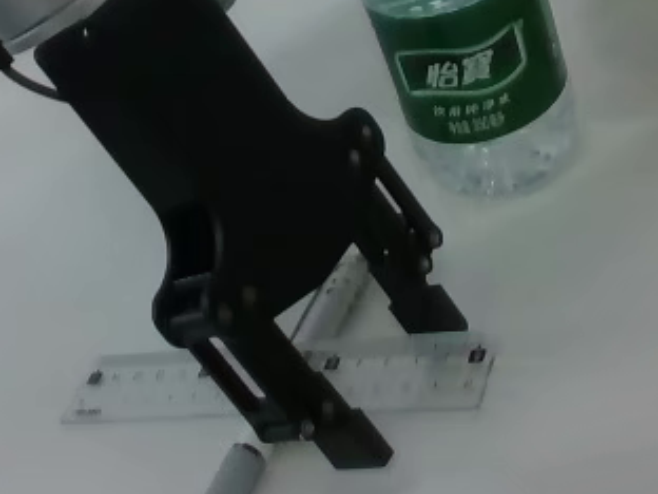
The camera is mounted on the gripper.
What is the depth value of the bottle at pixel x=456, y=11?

About 39.9 cm.

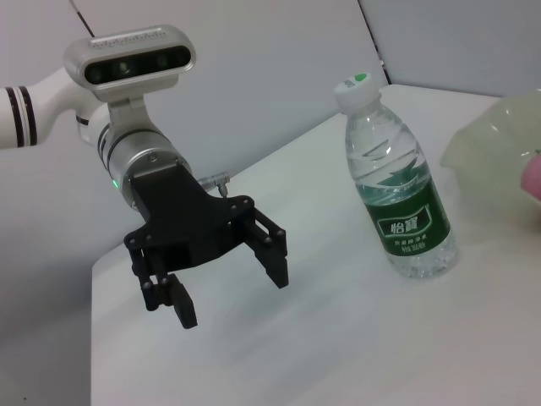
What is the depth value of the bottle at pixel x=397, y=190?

About 40.0 cm.

